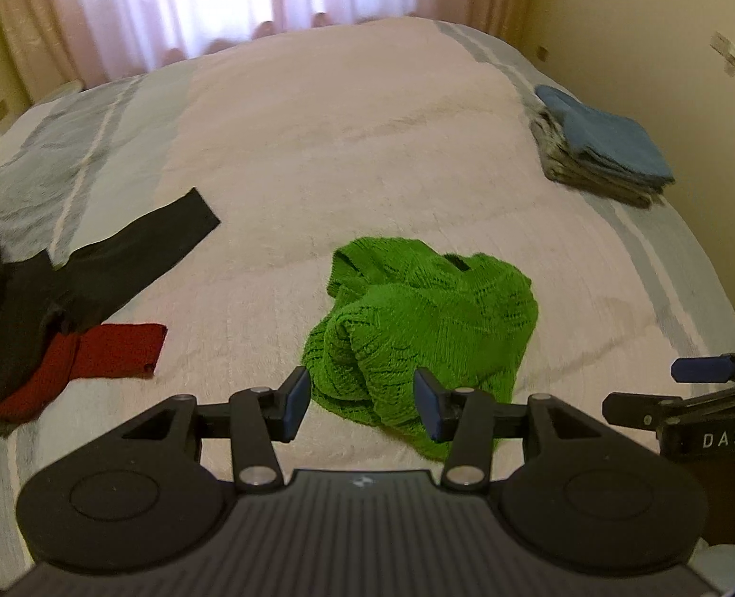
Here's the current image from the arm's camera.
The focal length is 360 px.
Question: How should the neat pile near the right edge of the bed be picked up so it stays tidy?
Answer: Support it from underneath, keeping it level

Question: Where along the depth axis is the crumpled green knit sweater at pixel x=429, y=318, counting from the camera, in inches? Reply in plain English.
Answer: It's 14.3 inches away.

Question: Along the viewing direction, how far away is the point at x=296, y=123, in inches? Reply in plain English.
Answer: The point at x=296, y=123 sits about 27.9 inches away.

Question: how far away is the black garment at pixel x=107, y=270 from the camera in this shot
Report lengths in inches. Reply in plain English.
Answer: 19.9 inches from the camera.

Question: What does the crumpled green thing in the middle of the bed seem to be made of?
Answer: It seems to be made of knitted yarn.

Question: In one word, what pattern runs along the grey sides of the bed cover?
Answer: Stripes

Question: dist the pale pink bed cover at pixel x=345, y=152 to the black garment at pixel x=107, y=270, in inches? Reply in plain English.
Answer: They're about 19.8 inches apart.

